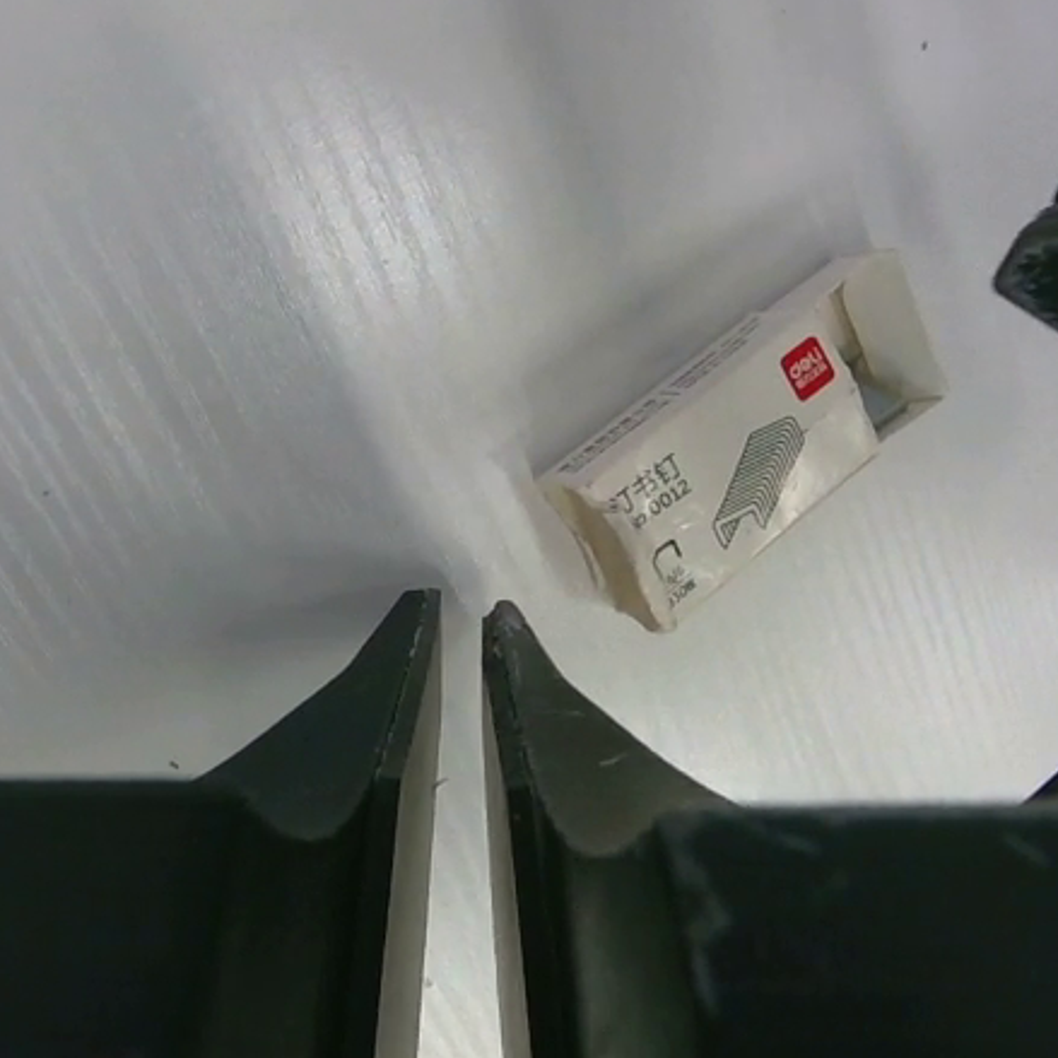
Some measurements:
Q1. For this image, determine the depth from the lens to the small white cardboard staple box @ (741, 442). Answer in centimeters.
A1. 15.0

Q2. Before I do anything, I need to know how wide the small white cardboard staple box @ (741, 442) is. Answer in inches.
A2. 1.3

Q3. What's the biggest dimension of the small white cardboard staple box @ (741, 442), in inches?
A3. 2.8

